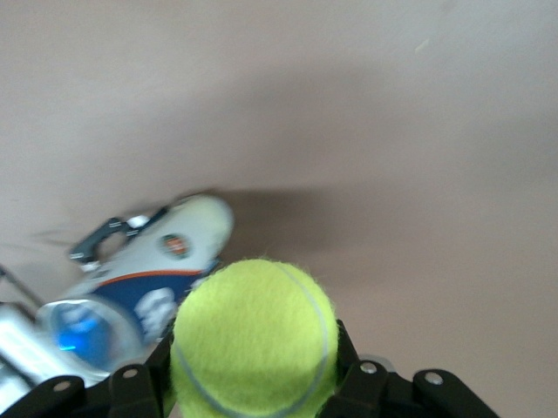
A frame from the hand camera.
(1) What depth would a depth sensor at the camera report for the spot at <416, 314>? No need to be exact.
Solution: 412 millimetres
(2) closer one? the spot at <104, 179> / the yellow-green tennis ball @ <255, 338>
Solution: the yellow-green tennis ball @ <255, 338>
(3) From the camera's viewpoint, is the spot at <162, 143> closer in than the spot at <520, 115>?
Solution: nope
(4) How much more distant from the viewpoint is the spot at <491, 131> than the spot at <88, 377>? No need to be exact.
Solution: 61 millimetres
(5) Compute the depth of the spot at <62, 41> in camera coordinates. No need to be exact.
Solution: 363 millimetres
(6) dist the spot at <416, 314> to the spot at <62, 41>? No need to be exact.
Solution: 512 millimetres
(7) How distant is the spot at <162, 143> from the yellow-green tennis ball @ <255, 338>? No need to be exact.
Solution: 330 millimetres
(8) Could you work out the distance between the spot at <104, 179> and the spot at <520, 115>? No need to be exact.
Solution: 460 millimetres
